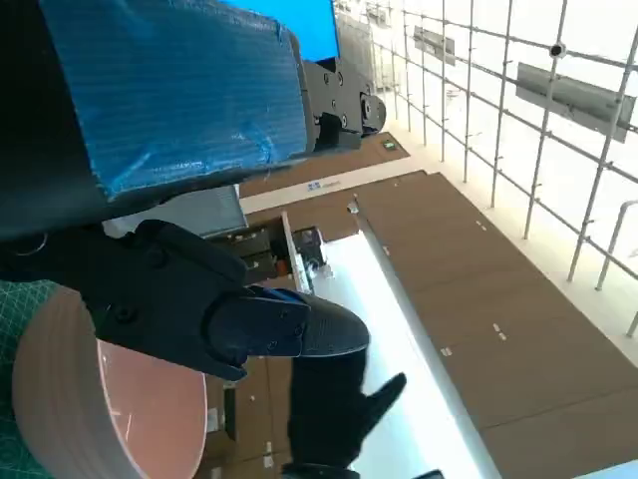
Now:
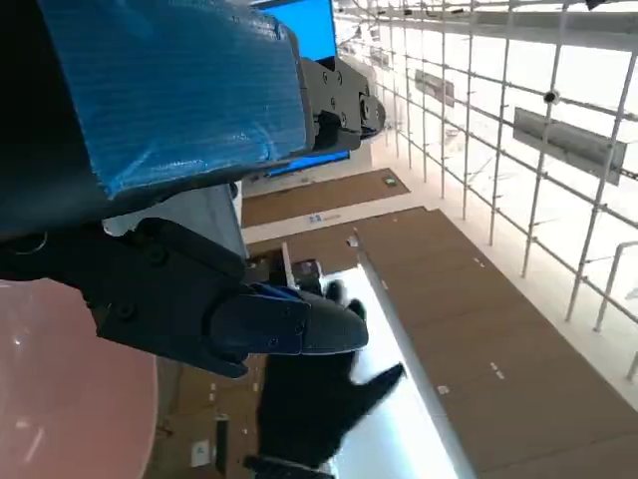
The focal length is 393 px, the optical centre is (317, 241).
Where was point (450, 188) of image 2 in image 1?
[450, 150]
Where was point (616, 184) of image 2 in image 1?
[623, 140]
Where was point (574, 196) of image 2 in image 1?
[579, 154]
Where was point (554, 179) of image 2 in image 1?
[559, 137]
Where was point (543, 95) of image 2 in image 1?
[549, 48]
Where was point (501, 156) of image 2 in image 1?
[504, 115]
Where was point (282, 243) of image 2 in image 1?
[282, 212]
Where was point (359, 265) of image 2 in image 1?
[360, 232]
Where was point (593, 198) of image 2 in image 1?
[598, 156]
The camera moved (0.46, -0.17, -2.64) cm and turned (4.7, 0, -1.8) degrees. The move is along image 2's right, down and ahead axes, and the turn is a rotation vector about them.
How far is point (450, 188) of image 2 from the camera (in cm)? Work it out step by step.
Match in image 1: (450, 150)
Lens distortion: small
Without the rotation = (450, 150) rotated by (-4.7, 0, 1.8) degrees = (450, 188)
Disparity in x = 450 − 450 = 0 px, too small to triangulate
Depth ≈ 445.7 cm
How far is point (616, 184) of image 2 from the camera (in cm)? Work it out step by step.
Match in image 1: (623, 140)
Lens distortion: small
Without the rotation = (623, 140) rotated by (-4.7, 0, 1.8) degrees = (620, 183)
Disparity in x = 620 − 616 = 4 px, too small to triangulate
Depth ≈ 255.2 cm
